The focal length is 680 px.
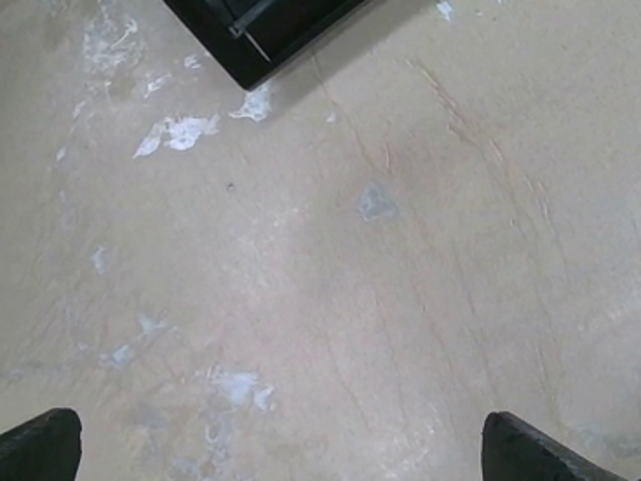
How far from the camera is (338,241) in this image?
31.1 centimetres

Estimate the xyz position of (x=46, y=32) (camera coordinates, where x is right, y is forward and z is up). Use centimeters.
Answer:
(-12.4, 31.4, 9.3)

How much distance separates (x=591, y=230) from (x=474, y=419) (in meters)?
0.101

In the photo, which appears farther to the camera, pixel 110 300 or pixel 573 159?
pixel 110 300

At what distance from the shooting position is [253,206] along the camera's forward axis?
1.028 feet

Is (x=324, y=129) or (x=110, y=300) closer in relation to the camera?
(x=324, y=129)

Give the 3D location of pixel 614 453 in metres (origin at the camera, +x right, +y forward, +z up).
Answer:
(0.138, 0.309, -0.100)

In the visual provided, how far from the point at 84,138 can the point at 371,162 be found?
0.133 m

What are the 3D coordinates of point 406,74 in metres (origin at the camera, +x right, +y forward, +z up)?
(0.037, 0.298, 0.070)

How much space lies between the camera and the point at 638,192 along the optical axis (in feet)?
0.962

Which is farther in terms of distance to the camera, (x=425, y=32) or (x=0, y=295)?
(x=0, y=295)

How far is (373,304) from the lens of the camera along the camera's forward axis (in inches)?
12.31

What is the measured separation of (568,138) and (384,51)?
0.285 ft

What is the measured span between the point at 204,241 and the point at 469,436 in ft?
0.511

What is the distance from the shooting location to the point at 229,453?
0.331 metres

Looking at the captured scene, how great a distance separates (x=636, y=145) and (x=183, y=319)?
21.7cm

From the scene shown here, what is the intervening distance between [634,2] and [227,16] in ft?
0.540

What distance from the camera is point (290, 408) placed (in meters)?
0.324

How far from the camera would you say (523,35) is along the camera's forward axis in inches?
11.46

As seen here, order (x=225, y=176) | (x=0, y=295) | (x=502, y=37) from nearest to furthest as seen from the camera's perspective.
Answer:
1. (x=502, y=37)
2. (x=225, y=176)
3. (x=0, y=295)

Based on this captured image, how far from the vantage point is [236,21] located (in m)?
0.260

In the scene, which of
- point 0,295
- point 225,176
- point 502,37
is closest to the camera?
point 502,37

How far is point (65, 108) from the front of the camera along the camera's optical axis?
1.042ft
